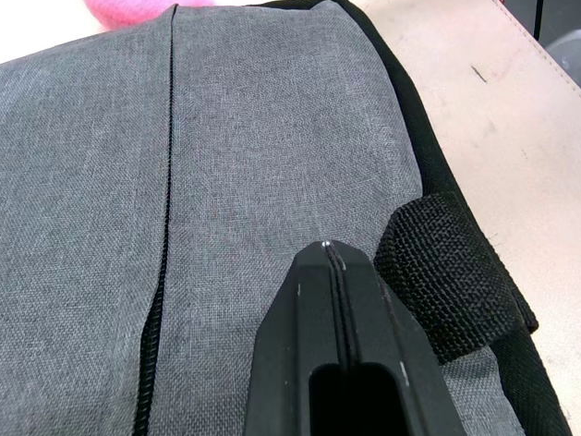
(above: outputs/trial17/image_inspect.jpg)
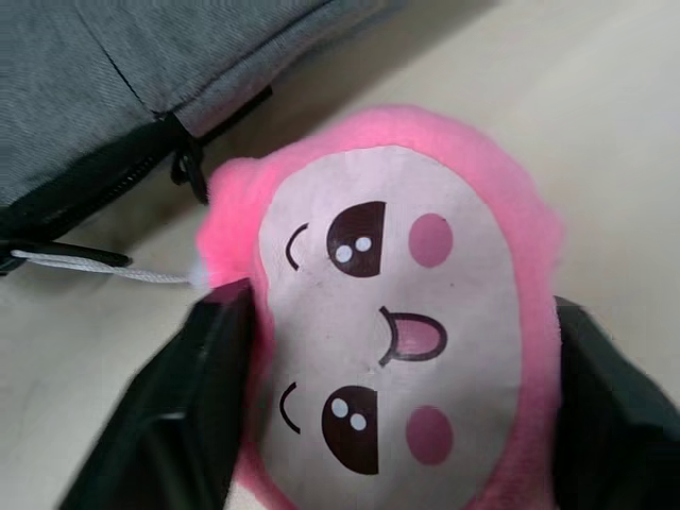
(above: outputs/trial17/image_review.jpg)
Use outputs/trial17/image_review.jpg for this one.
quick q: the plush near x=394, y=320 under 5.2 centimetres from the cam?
no
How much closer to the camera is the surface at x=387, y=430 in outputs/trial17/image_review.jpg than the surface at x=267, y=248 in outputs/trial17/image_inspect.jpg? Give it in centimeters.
2.9 centimetres
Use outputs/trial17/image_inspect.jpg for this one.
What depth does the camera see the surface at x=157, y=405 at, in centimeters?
around 7.9 centimetres
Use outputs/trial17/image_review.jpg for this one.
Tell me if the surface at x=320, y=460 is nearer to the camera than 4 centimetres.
no
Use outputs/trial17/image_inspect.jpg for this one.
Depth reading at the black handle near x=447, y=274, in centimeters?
around 8.6 centimetres
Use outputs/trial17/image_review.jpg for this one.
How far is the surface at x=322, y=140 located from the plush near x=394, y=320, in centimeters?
around 4.3 centimetres
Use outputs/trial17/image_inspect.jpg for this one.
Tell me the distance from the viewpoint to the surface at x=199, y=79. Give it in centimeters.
around 13.6 centimetres
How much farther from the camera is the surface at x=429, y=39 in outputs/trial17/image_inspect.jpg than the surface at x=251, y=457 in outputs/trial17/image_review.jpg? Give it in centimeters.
10.0 centimetres
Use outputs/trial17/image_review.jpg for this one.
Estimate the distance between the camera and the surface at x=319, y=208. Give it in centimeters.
around 8.7 centimetres
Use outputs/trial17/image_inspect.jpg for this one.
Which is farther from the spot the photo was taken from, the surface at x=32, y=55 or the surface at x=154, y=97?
the surface at x=32, y=55
